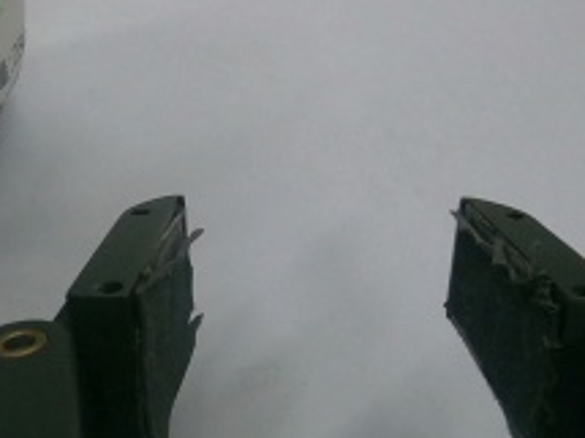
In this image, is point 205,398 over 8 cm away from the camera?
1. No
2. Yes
2
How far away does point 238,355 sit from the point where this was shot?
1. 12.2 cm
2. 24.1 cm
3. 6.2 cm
1
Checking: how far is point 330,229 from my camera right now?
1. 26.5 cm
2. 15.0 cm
2
